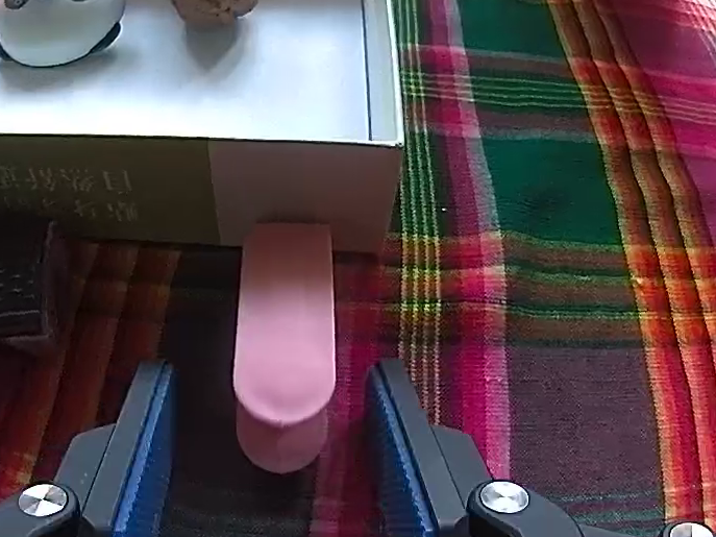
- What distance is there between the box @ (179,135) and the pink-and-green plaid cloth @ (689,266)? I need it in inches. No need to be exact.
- 5 inches
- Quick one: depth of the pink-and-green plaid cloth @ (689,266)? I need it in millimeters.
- 141 millimeters
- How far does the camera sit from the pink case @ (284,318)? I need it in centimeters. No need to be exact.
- 12 centimeters
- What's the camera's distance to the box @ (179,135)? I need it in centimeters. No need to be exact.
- 12 centimeters
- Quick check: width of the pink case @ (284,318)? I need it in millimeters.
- 17 millimeters
